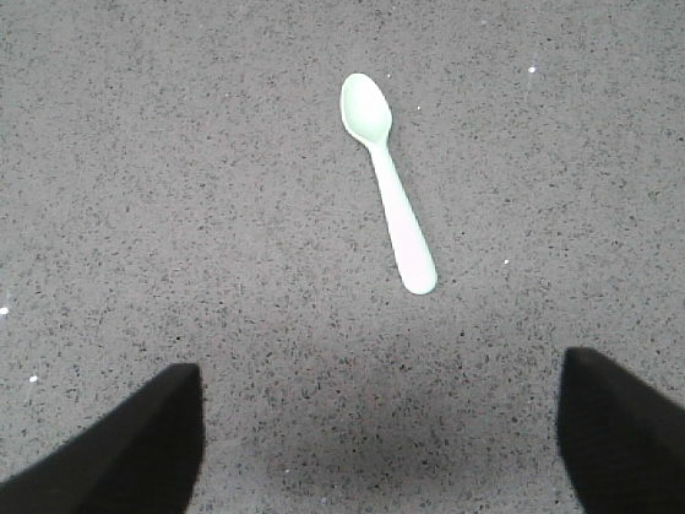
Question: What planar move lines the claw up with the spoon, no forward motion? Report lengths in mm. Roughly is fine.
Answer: 4 mm left; 2 mm up

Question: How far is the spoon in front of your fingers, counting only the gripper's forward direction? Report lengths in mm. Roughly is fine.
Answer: 306 mm

